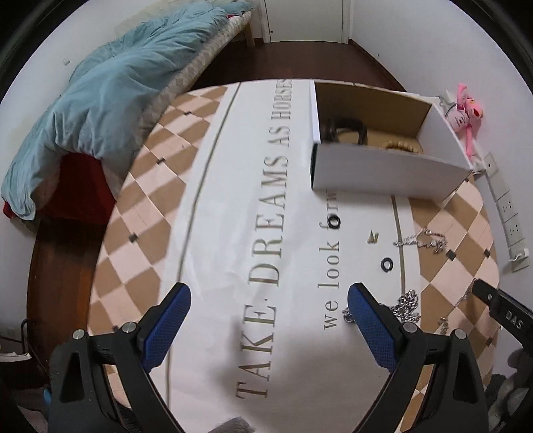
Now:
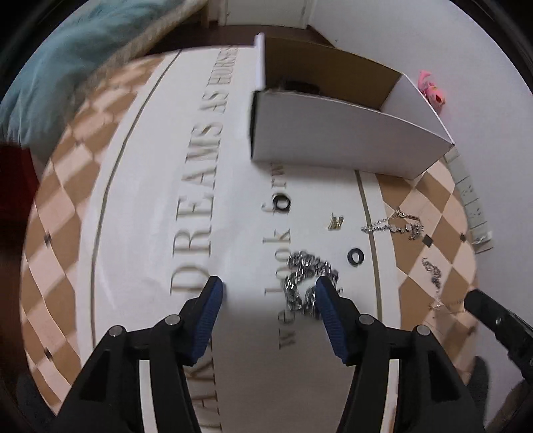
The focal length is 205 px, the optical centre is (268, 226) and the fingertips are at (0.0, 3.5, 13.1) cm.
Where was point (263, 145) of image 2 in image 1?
[320, 180]
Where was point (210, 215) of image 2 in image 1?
[281, 228]
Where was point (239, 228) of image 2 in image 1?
[302, 239]
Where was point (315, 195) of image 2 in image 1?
[359, 216]
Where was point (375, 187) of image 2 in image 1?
[407, 209]
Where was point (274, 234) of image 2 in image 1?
[327, 244]
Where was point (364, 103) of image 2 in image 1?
[402, 134]
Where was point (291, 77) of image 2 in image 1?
[339, 114]
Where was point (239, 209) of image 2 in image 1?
[302, 225]
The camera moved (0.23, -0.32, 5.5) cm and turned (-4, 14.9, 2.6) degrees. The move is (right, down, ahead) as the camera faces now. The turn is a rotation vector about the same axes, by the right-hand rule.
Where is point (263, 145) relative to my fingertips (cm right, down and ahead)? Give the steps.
Same point in image 1: (320, 180)
Lens distortion: too large to triangulate
Depth by eye ≈ 14.2 cm
Right of the camera ≈ -0.4 cm
Down from the camera ≈ -6.0 cm
Offset = (right, down, depth) − fingertips = (-0.4, -6.0, 14.2) − (0.0, 3.5, 13.1) = (-0.4, -9.5, 1.1) cm
Between the fingers? no
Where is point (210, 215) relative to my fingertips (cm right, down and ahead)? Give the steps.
Same point in image 1: (281, 228)
Lens distortion: too large to triangulate
Depth by eye ≈ 14.3 cm
Right of the camera ≈ -4.2 cm
Down from the camera ≈ -0.8 cm
Offset = (right, down, depth) − fingertips = (-4.2, -0.8, 14.3) − (0.0, 3.5, 13.1) = (-4.2, -4.3, 1.2) cm
Between the fingers? no
